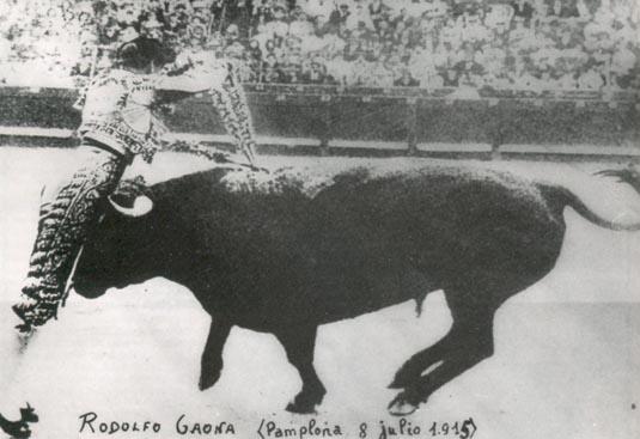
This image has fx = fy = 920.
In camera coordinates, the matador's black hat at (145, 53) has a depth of 459 cm.
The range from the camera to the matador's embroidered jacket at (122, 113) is 456 cm.
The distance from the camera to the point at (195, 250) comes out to 454 cm.
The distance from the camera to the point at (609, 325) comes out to 469 cm.
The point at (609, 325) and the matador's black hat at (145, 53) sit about 273 cm from each other.
